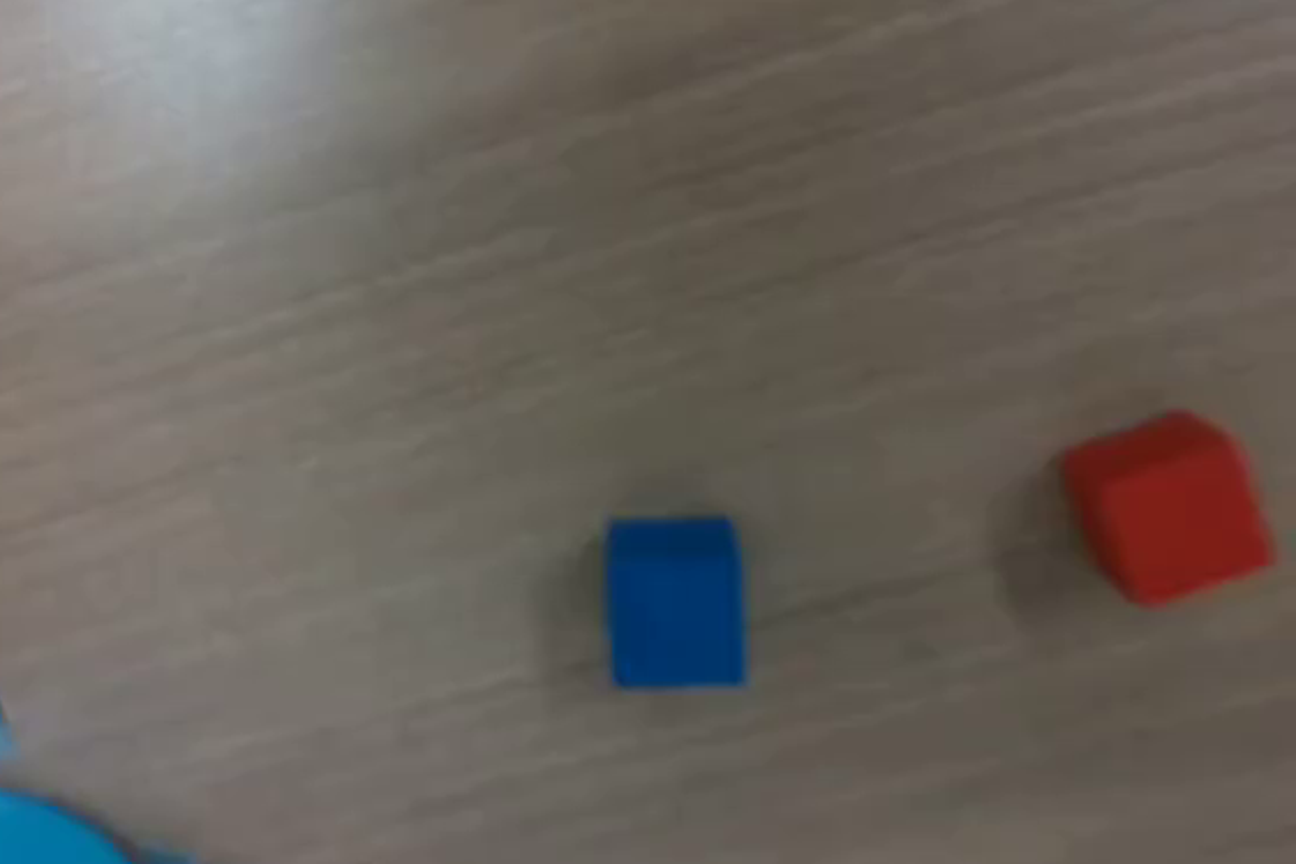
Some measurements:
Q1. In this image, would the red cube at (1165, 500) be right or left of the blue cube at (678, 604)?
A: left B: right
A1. B

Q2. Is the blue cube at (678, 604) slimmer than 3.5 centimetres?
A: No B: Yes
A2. B

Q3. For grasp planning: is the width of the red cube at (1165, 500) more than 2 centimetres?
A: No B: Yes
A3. B

